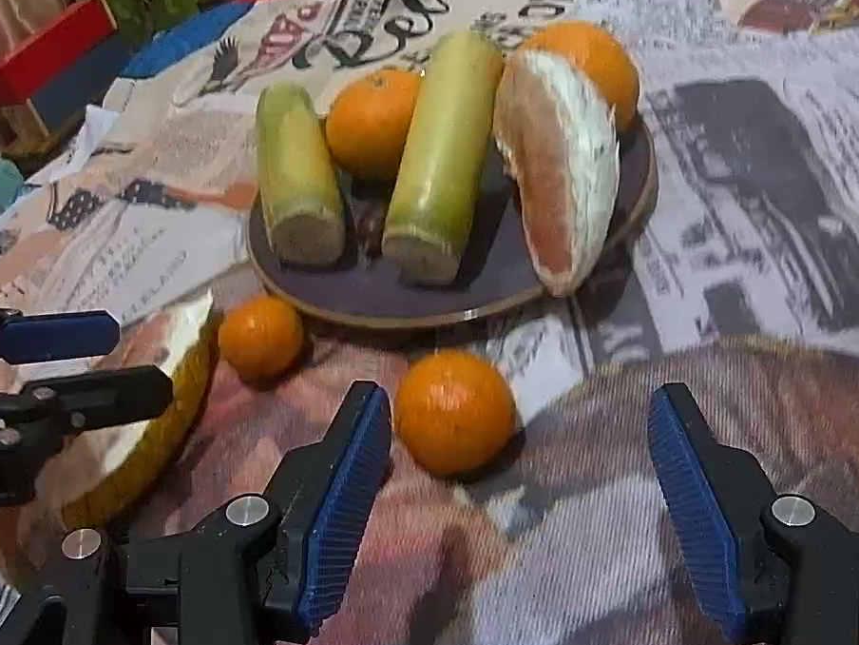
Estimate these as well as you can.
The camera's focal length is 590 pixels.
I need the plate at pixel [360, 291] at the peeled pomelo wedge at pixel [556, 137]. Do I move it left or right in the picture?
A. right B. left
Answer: A
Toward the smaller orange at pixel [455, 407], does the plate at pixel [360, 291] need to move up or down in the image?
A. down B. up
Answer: A
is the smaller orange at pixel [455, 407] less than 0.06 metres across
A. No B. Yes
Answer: B
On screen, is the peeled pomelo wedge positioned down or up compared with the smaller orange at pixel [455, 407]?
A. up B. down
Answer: A
